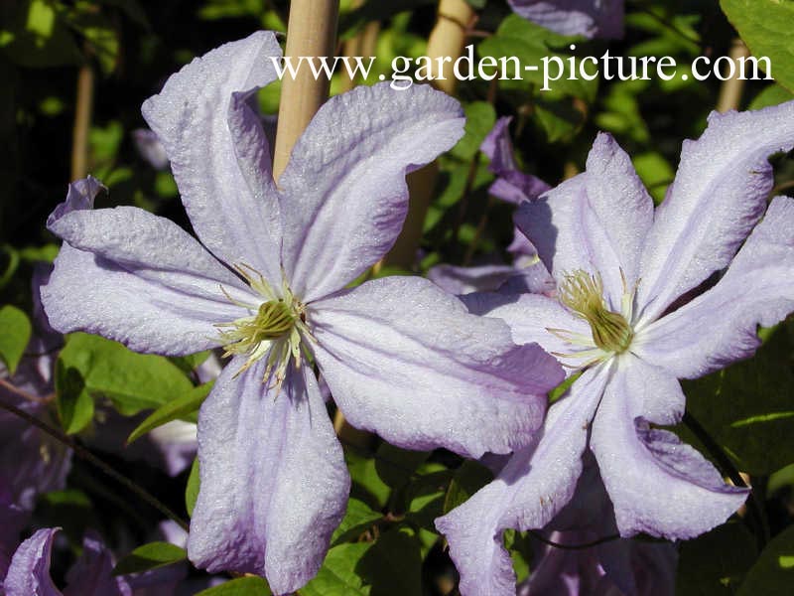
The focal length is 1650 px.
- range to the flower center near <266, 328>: 14.7 inches
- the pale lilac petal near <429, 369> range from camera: 14.0 inches
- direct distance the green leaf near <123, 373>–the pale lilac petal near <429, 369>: 5.5 inches
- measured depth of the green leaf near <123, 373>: 18.3 inches
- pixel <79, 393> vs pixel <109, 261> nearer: pixel <109, 261>
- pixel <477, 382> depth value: 13.8 inches
